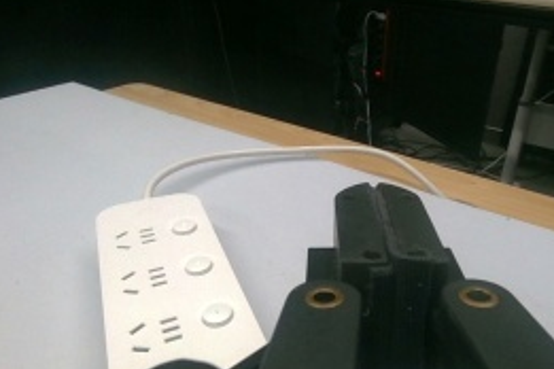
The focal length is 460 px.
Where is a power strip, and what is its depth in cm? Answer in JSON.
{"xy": [177, 306], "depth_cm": 23.3}
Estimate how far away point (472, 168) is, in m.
1.88
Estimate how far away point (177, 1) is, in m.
1.35
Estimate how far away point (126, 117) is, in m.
0.54
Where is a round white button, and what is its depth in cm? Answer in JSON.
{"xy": [219, 312], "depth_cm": 22.8}
